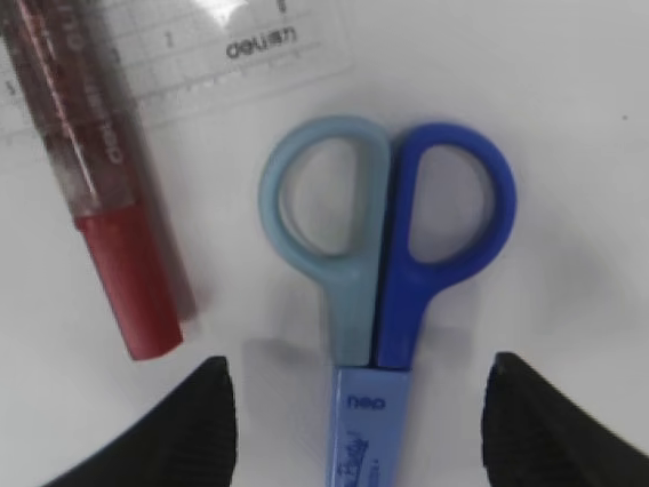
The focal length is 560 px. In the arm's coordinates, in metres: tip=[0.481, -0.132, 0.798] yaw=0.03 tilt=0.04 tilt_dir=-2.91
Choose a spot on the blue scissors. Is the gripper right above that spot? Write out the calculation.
Blue scissors: at (378, 290)
Going straight down, the gripper lands at: (357, 355)
Gap right in the image ≈ 0.004 m
Gap up in the image ≈ 0.015 m
Image right, in the arm's axes = (cos(yaw), sin(yaw)) = (cos(0.03), sin(0.03)) = (1.000, 0.030)
Image up, in the arm's axes = (-sin(yaw), cos(yaw)) = (-0.030, 1.000)
Move = gap right · image right + gap up · image up = 0.004 · (1.000, 0.030) + 0.015 · (-0.030, 1.000) = (0.004, 0.015) m
New position = tip + move = (0.481, -0.132) + (0.004, 0.015) = (0.485, -0.117) m
Length of the move = √(0.004² + 0.015²) = 0.016 m
Lined up (within 0.02 m)? 0.016 < 0.02, so yes
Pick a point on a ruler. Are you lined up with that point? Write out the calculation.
Ruler: at (183, 57)
Going straight down, the gripper lands at: (357, 355)
Gap right in the image ≈ -0.031 m
Gap up in the image ≈ 0.063 m
Image right, in the arm's axes = (cos(yaw), sin(yaw)) = (cos(0.03), sin(0.03)) = (1.000, 0.030)
Image up, in the arm's axes = (-sin(yaw), cos(yaw)) = (-0.030, 1.000)
Move = gap right · image right + gap up · image up = -0.031 · (1.000, 0.030) + 0.063 · (-0.030, 1.000) = (-0.033, 0.062) m
New position = tip + move = (0.481, -0.132) + (-0.033, 0.062) = (0.448, -0.070) m
Length of the move = √((-0.033)² + 0.062²) = 0.070 m
Lined up (within 0.02 m)? 0.070 ≥ 0.02, so no
